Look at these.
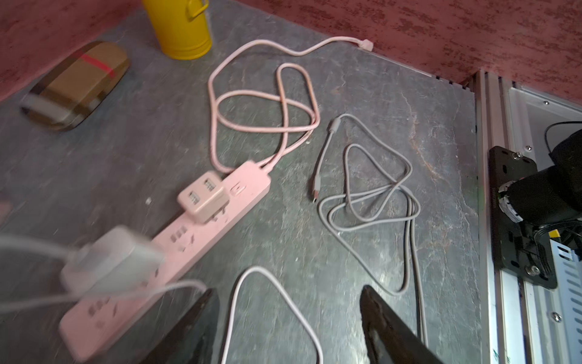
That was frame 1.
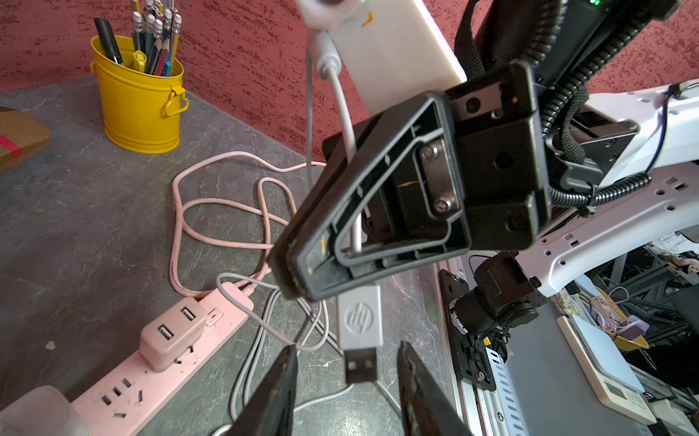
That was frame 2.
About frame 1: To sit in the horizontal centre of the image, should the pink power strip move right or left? Right
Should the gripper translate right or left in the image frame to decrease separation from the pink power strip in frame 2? Left
